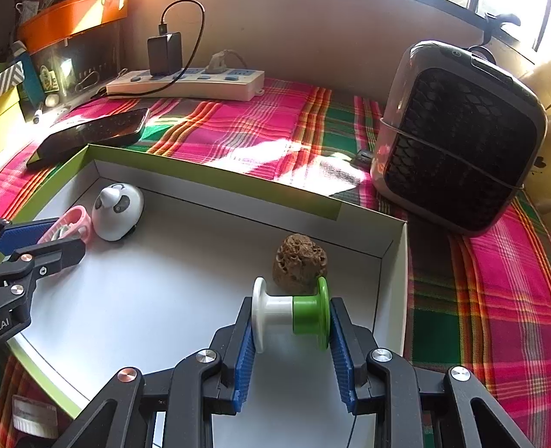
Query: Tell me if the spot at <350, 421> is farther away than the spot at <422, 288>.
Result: no
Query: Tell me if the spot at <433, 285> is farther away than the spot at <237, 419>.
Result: yes
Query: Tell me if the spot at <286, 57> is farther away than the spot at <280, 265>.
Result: yes
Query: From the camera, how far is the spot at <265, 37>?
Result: I'd say 37.6 cm.
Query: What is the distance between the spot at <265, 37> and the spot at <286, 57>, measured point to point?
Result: I'd say 5.5 cm.
